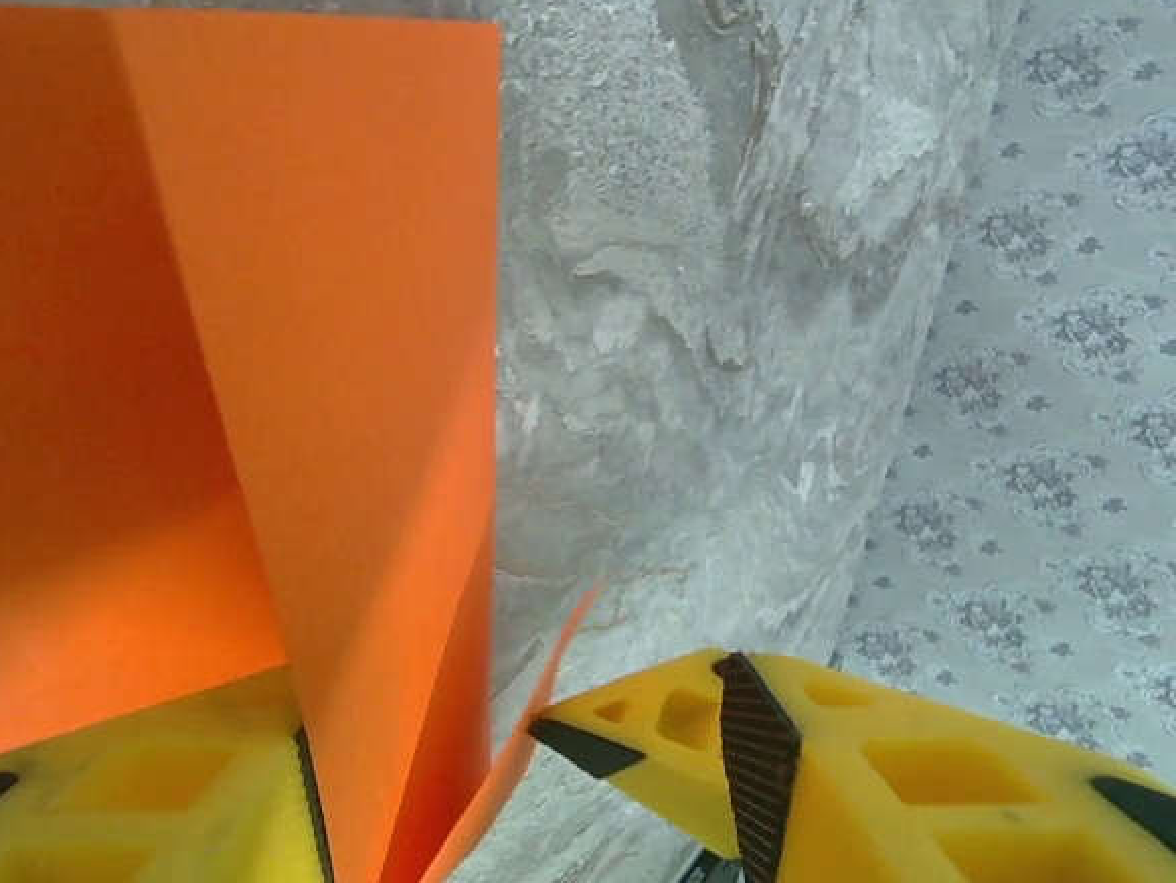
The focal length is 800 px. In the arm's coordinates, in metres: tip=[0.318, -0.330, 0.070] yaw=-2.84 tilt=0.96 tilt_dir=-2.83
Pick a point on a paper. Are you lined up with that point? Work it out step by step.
Paper: at (185, 316)
Spot straight below the gripper: (253, 538)
Gap right in the image ≈ -0.008 m
Gap up in the image ≈ 0.040 m
Image right, in the arm's axes = (cos(yaw), sin(yaw)) = (cos(-2.84), sin(-2.84)) = (-0.955, -0.297)
Image up, in the arm's axes = (-sin(yaw), cos(yaw)) = (0.297, -0.955)
Move = gap right * image right + gap up * image up = -0.008 * (-0.955, -0.297) + 0.040 * (0.297, -0.955) = (0.020, -0.036) m
New position = tip + move = (0.318, -0.330) + (0.020, -0.036) = (0.338, -0.366) m
Distance to move = sqrt(0.020^2 + (-0.036)^2) = 0.041 m
Lined up (within 0.02 m)? 0.041 >= 0.02, so no
